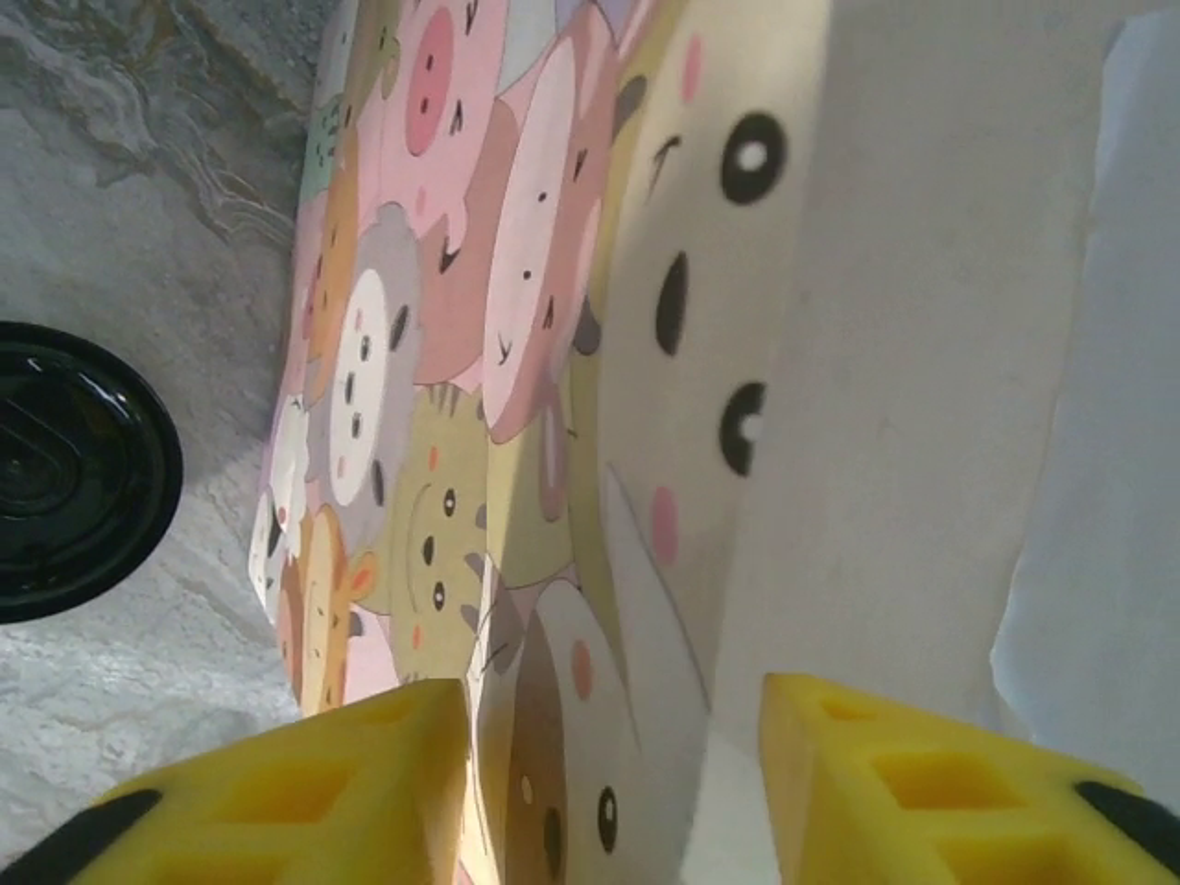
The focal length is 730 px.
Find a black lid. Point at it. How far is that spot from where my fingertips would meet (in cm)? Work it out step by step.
Where the fingertips would meet: at (609, 715), depth ≈ 9.3 cm
Black lid: at (93, 469), depth ≈ 23.7 cm
Ahead = object depth - fingertip depth = 23.7 - 9.3 = 14.4 cm
Right of the fingertips ≈ -16.9 cm
Down from the fingertips ≈ -2.7 cm
Distance = sqrt(ahead^2 + right^2 + down^2) = sqrt(14.4^2 + (-16.9)^2 + (-2.7)^2) = 22.4 cm
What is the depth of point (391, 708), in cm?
8.1
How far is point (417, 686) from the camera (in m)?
0.09
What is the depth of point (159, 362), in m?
0.25
